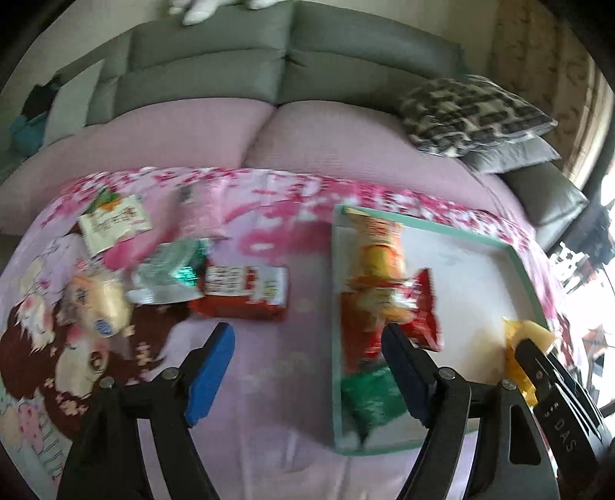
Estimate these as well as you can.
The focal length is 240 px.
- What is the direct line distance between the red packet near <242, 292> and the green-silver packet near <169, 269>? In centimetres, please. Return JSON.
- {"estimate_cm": 6.0}
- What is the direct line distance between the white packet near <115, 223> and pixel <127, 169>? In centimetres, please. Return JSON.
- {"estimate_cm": 23.1}
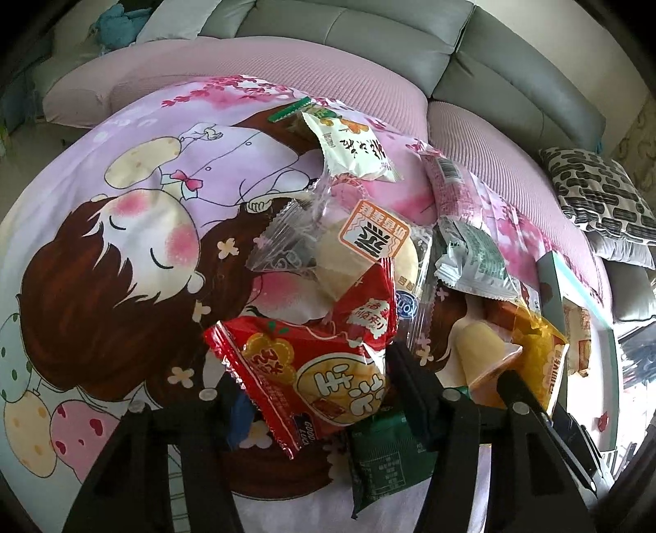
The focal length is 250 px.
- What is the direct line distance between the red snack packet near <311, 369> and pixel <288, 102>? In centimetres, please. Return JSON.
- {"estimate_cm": 28.7}
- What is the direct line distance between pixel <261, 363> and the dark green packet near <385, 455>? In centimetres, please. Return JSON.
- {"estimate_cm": 6.9}
